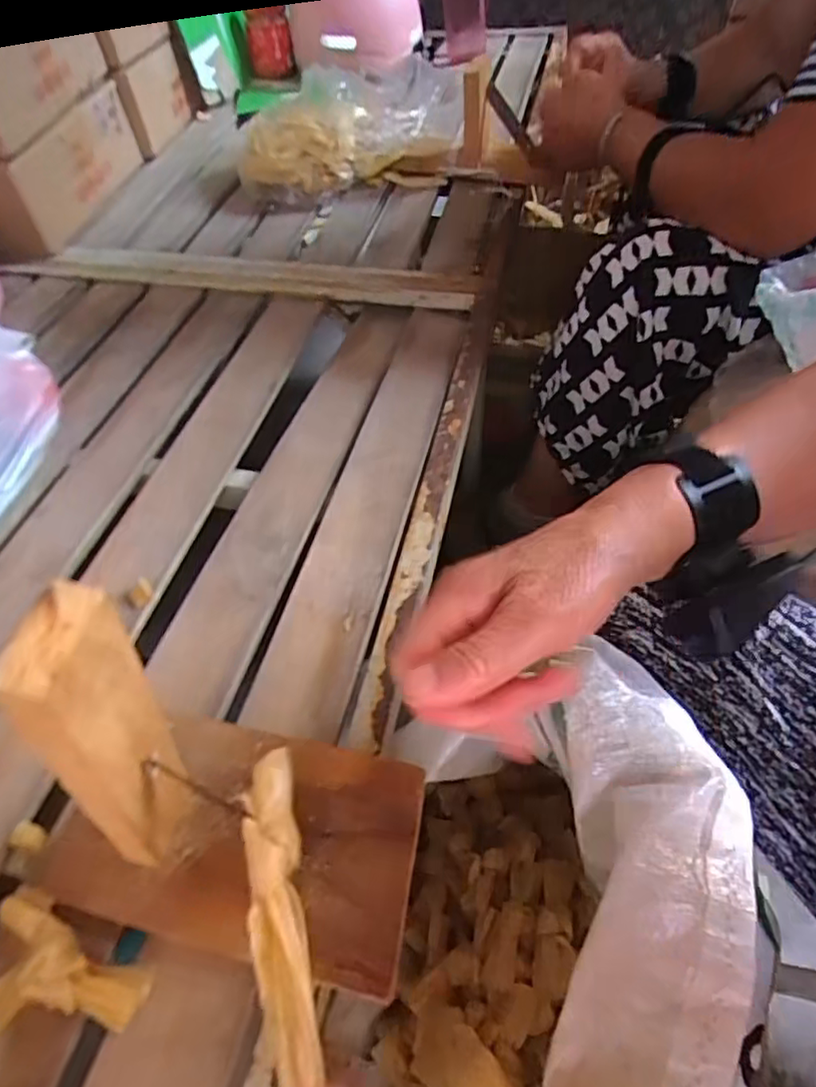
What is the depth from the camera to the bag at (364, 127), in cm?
83.3
